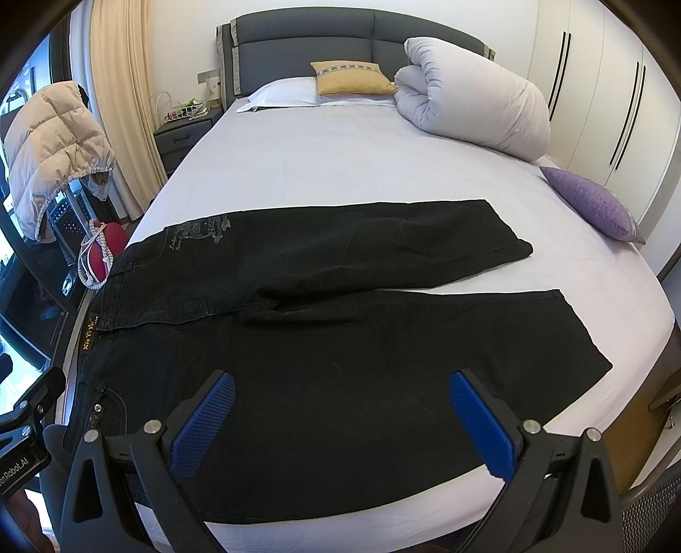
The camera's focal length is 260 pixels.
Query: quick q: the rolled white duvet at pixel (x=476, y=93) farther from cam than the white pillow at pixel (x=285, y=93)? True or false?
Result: false
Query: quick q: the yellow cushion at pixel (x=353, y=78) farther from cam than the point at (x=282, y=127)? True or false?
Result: true
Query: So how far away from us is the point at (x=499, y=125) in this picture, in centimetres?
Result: It's roughly 74 centimetres from the lens.
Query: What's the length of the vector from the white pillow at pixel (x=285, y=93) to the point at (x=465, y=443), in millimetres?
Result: Approximately 1571 millimetres.
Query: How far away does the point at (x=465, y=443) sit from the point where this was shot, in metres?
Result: Its depth is about 0.22 metres.
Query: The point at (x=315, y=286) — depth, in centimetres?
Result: I'd estimate 34 centimetres.
